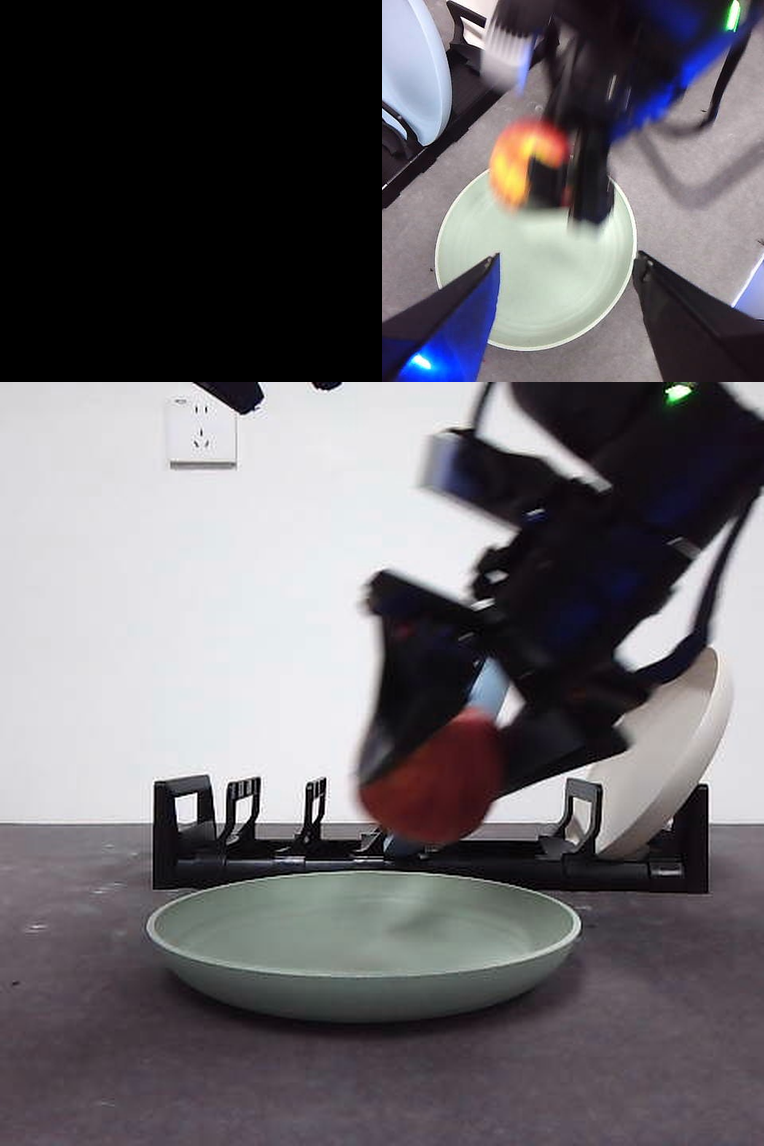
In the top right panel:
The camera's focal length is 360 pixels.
Depth estimate for the blue plate at pixel column 395, row 64, please.
A: 41.9 cm B: 25.2 cm C: 115.7 cm D: 69.6 cm
Answer: A
From where the camera stands, is the green plate at pixel column 538, row 294 or the blurred apple at pixel column 522, row 159 closer?
A: the blurred apple B: the green plate
Answer: A
What's the distance from my viewpoint to point column 763, row 178?
A: 74.4 cm B: 150.7 cm C: 36.7 cm D: 305.3 cm
Answer: C
Identify whichever of point column 420, row 68 and point column 569, row 183 lies farther from the camera.
A: point column 569, row 183 B: point column 420, row 68
Answer: B
farther from camera: point column 688, row 266 or point column 430, row 251?
A: point column 688, row 266 B: point column 430, row 251
Answer: B
